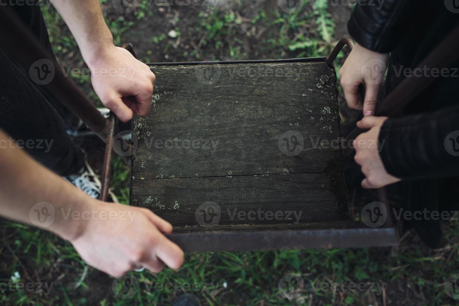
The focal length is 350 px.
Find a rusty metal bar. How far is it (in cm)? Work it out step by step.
Position in the image: (107, 159)
Opposite edges: (103, 200), (112, 114)
Size in the image = √((112 - 103)² + (200 - 114)²) = 86 px
Physical size ≈ 14.1 cm
Depth = focal length × physical size / size in the image = 350 × 14.1 / 86 = 57.4 cm
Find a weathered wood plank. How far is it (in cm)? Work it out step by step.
Position in the image: (240, 144)
Opposite edges: (135, 150), (338, 137)
Size in the image = √((338 - 135)² + (150 - 137)²) = 203 px
Physical size ≈ 36.1 cm
Depth = focal length × physical size / size in the image = 350 × 36.1 / 203 = 62.2 cm
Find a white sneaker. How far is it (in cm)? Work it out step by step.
Position in the image: (85, 183)
Opposite edges: (71, 174), (100, 192)
Size in the image = √((100 - 71)² + (192 - 174)²) = 34 px
Physical size ≈ 9.3 cm
Depth = focal length × physical size / size in the image = 350 × 9.3 / 34 = 95.7 cm
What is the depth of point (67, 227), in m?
0.416
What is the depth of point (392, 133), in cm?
50.0
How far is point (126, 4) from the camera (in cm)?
114.3
